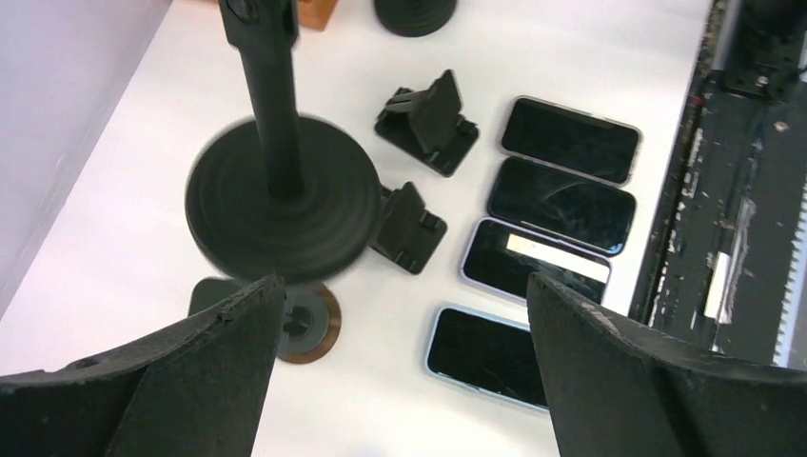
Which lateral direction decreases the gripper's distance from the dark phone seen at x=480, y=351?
Right.
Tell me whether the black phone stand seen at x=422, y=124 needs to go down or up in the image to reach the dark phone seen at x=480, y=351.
Down.
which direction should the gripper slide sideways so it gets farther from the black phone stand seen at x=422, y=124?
Left.
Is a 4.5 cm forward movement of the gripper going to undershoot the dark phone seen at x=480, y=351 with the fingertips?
Yes.
